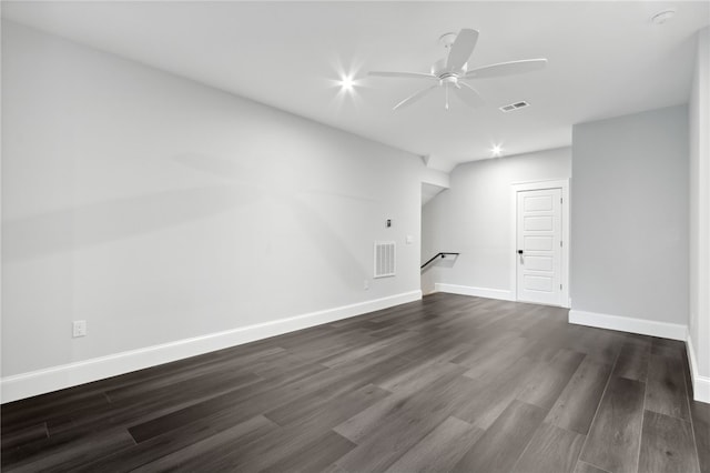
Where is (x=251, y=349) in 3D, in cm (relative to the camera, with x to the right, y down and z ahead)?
(-110, 119, 354)

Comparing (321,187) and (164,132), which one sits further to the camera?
(321,187)

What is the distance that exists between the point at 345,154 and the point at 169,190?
2.55 metres

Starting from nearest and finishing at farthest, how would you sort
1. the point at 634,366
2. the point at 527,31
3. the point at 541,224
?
the point at 527,31, the point at 634,366, the point at 541,224

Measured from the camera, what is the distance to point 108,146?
286 cm

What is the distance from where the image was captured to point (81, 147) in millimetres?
2727

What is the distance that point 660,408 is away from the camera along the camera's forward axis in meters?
2.34

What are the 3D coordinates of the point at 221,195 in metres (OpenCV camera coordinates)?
(-1.43, -0.43, 3.57)

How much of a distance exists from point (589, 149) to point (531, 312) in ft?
8.36

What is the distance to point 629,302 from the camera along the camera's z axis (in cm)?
424

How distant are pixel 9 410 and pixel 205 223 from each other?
6.36 feet

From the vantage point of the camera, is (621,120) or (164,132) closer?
(164,132)

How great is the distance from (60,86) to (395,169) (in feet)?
14.6

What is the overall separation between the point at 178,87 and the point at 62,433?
293 cm

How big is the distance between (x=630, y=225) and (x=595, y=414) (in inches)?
119

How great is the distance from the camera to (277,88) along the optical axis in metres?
3.54

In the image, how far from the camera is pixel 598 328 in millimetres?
4406

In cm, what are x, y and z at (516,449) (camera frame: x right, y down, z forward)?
(90, 119, 187)

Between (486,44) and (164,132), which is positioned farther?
(164,132)

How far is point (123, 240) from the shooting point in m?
2.94

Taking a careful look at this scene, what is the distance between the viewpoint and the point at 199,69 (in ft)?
10.3

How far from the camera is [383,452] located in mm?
1838

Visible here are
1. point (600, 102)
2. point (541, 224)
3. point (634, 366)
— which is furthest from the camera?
point (541, 224)
